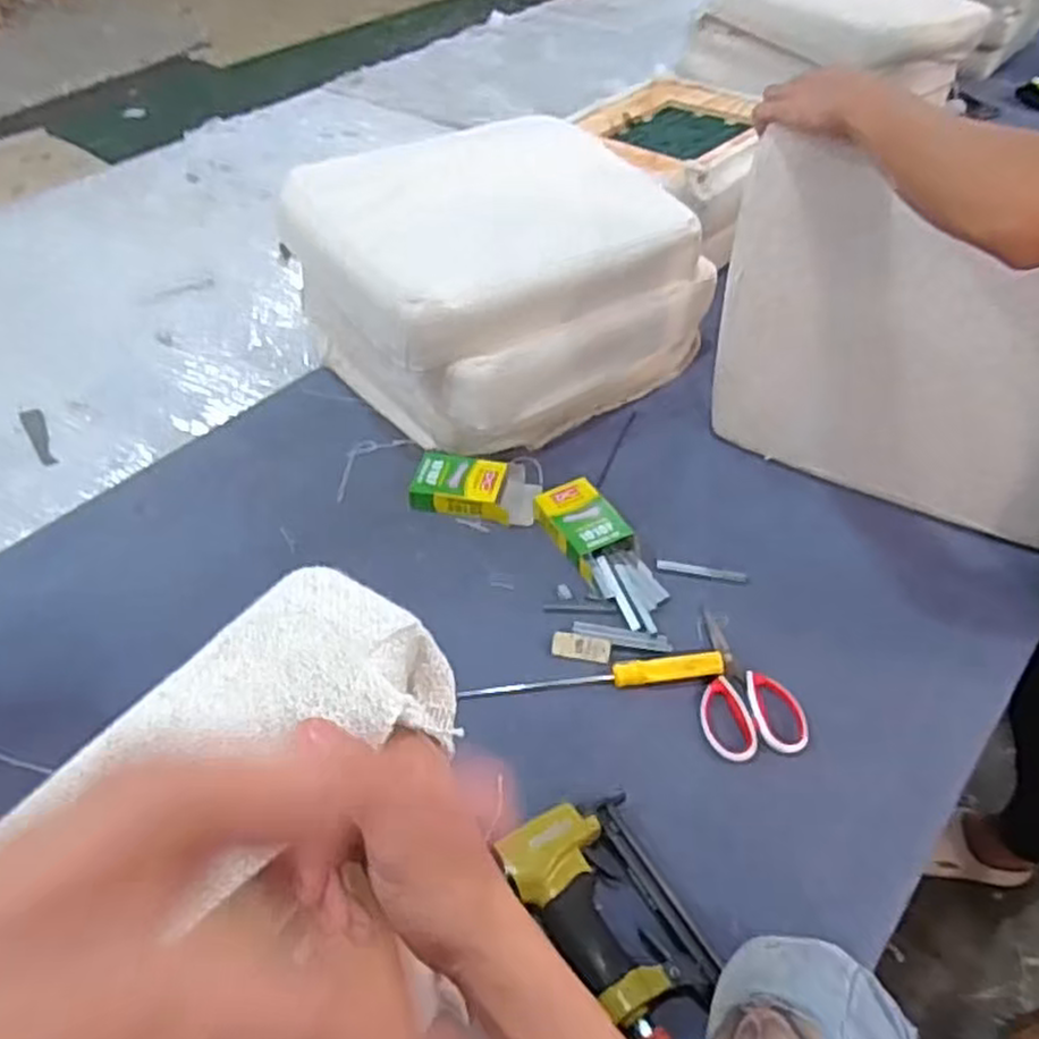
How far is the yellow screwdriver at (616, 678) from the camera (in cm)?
87.2
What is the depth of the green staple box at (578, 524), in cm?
101.7
